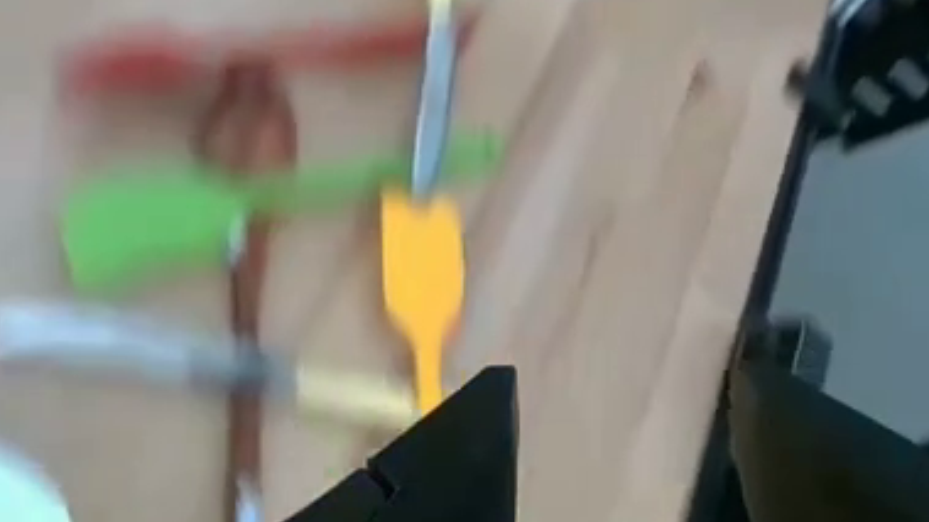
Q1. Side offset from my fingertips to the blurred yellow spatula located at (417, 268)?
A1. 6.8 cm to the left

Q2. How far away from the viewer does the blurred yellow spatula located at (417, 268) sit?
A2. Roughly 35.8 cm

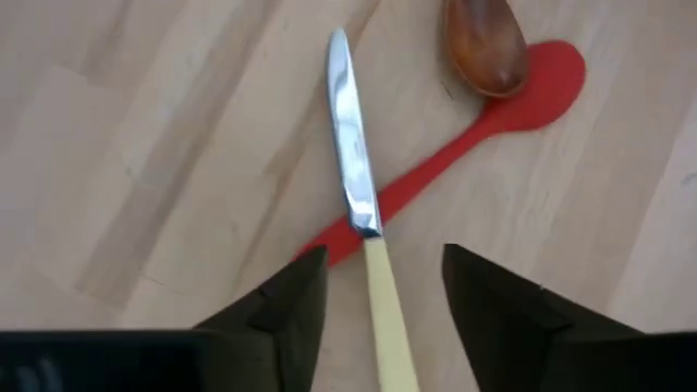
Q3. Side offset from my fingertips to the red spoon located at (478, 137)?
A3. 5.8 cm to the right

Q4. How far away from the viewer does the knife located at (362, 218) sit?
A4. Roughly 17.5 cm

